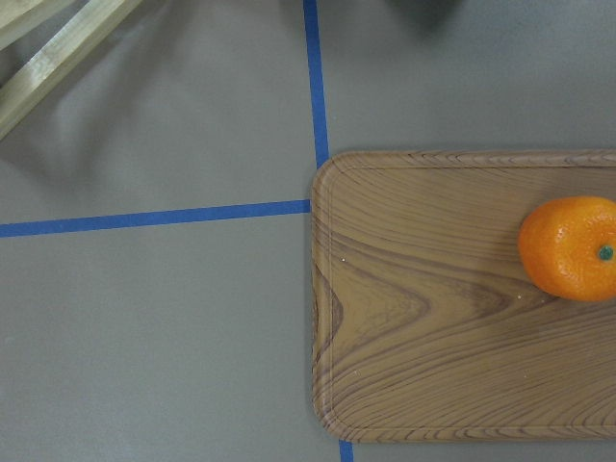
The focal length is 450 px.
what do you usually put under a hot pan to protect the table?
A trivet or heat mat
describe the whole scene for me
A wood-grain tray with rounded corners sits on a grey surface marked with blue lines, and an orange citrus fruit rests on its right side. Pale, bar-like pieces cross the top left corner. The rest of the surface looks mostly empty.
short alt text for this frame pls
Orange citrus fruit on a wood-grain tray
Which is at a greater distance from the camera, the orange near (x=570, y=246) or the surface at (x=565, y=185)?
the surface at (x=565, y=185)
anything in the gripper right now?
Nothing that can be seen
